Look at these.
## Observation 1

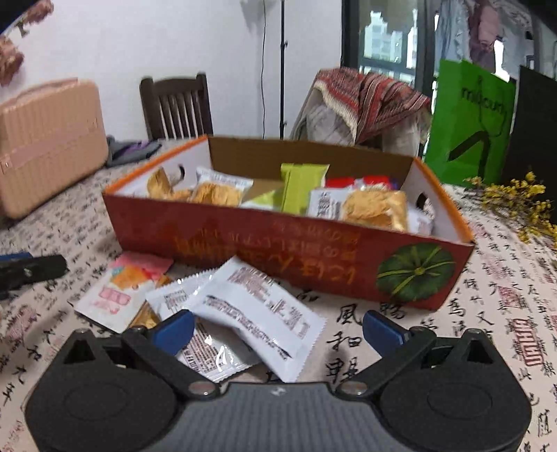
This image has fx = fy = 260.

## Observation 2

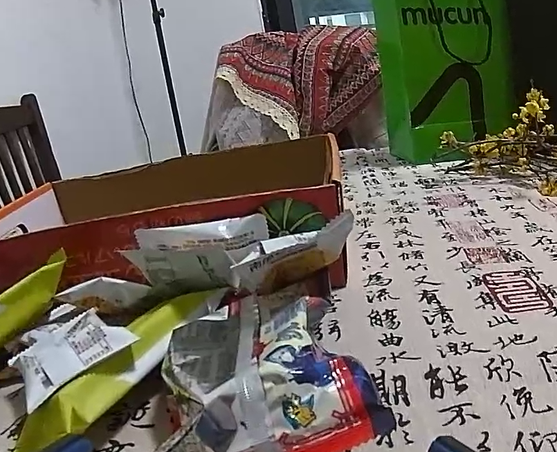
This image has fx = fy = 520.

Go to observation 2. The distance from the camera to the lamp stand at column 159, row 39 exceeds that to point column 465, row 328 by 152 centimetres.
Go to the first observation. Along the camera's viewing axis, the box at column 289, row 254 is 19 centimetres out.
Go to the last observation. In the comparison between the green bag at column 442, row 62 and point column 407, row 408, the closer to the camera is point column 407, row 408.
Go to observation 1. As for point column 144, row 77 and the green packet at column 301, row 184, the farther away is point column 144, row 77.
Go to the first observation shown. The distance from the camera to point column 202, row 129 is 107 centimetres.
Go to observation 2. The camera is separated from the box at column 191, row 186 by 55 centimetres.
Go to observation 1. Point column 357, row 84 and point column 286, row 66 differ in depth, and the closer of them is point column 357, row 84.
